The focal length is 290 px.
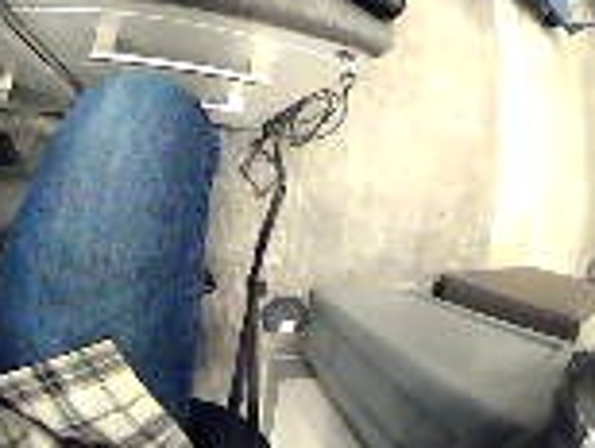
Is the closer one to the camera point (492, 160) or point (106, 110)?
point (106, 110)

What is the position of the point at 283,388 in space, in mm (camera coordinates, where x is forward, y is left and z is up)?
(776, 37, -471)

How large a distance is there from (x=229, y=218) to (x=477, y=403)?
68.6cm

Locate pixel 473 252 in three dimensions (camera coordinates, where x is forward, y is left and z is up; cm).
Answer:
(106.0, -70.1, -12.7)

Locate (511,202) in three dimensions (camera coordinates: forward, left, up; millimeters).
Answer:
(1129, -969, 77)

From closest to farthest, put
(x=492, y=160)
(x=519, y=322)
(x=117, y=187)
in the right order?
(x=117, y=187) < (x=519, y=322) < (x=492, y=160)

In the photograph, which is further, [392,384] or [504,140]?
[504,140]

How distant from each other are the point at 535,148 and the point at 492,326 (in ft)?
3.593

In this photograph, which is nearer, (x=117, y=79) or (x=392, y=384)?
(x=117, y=79)

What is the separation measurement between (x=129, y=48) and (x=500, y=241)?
4.599 ft

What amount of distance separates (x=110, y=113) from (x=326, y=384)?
766 millimetres

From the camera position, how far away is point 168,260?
0.201 m

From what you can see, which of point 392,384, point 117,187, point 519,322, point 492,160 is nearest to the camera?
point 117,187

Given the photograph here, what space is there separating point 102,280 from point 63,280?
26 mm

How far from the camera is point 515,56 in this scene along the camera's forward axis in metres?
1.125

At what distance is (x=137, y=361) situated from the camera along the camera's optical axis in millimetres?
180

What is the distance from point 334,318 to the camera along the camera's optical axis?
2.408 feet

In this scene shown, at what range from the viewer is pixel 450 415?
14.08 inches

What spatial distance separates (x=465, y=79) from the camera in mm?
1021

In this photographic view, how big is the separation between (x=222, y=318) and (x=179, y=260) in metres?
0.633

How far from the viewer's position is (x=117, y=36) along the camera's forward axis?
0.214 m

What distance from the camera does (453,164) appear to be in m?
1.011

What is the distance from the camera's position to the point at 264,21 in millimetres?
205
